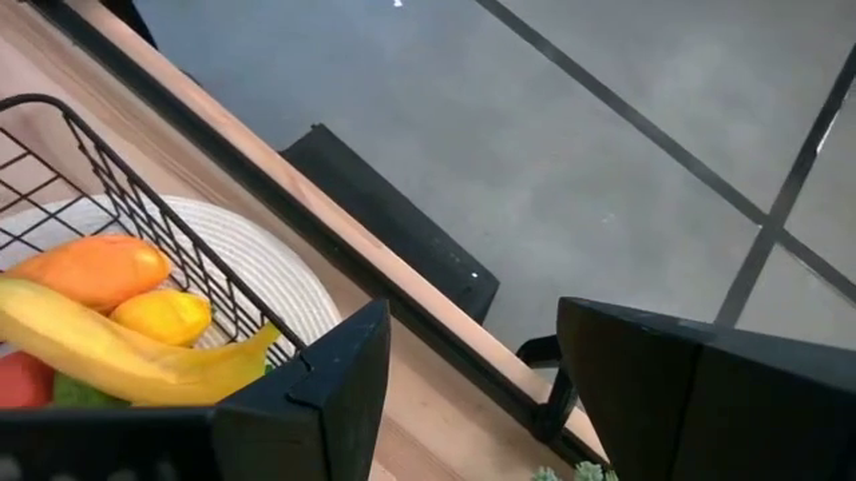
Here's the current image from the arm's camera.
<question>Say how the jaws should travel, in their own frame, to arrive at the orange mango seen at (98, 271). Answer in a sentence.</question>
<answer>In the tool frame, the offset from the fingertips to the orange mango seen at (98, 271) is 25 centimeters left, 7 centimeters down and 18 centimeters forward.</answer>
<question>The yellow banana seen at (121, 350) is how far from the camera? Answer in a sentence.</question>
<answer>The yellow banana seen at (121, 350) has a depth from the camera of 27 centimeters.</answer>
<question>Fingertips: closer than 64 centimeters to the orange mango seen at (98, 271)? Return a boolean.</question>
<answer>true</answer>
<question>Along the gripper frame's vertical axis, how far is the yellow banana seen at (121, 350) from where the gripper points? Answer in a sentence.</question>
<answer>In the end effector's frame, the vertical correction needed to align with the yellow banana seen at (121, 350) is 10 centimeters down.</answer>
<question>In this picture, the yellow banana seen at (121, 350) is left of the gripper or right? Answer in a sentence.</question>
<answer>The yellow banana seen at (121, 350) lies to the gripper's left.</answer>
